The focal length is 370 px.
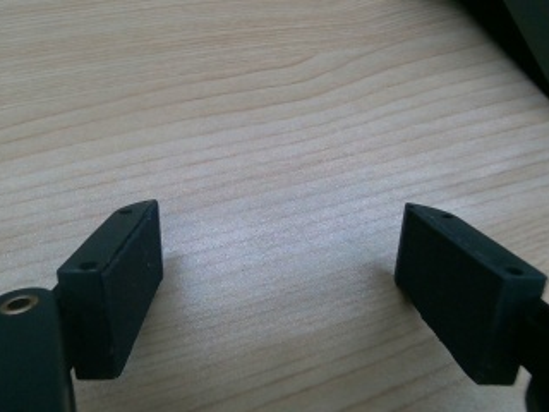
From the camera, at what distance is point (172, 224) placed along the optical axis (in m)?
0.12

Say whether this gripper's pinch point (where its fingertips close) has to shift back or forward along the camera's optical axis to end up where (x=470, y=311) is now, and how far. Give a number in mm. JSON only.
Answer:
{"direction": "back", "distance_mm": 41}

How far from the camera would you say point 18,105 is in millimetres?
132

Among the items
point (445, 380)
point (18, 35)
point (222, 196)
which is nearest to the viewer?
point (445, 380)

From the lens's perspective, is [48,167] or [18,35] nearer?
[48,167]

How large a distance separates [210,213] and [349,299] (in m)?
0.05

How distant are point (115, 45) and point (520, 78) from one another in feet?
0.55

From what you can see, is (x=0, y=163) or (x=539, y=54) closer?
(x=0, y=163)

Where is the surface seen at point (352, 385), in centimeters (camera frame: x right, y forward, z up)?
(2.0, 9.9, -4.7)

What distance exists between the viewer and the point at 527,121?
0.15 metres

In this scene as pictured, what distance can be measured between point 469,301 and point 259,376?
0.06 m

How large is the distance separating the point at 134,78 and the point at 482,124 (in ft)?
0.45

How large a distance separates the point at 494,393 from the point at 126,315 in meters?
0.09

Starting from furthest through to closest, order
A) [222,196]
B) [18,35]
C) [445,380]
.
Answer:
[18,35], [222,196], [445,380]

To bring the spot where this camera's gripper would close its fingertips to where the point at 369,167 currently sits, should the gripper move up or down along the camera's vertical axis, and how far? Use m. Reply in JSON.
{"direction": "up", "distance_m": 0.021}

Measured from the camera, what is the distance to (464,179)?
5.28 inches

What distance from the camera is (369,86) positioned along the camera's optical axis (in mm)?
151

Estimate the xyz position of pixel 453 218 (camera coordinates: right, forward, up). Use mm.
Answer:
(40, 87, -3)

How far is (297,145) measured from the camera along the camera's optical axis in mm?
135

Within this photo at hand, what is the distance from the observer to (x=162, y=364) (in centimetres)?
9.7

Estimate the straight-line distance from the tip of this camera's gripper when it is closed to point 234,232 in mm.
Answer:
13

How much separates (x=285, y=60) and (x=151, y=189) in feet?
0.26

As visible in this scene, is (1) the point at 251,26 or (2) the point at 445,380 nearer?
(2) the point at 445,380

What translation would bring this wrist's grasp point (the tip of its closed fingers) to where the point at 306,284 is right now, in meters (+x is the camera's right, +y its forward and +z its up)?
(0.009, -0.003, -0.016)

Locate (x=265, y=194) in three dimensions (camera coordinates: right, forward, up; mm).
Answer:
(-3, 124, 4)

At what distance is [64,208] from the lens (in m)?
0.12

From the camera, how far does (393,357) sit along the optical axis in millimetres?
104
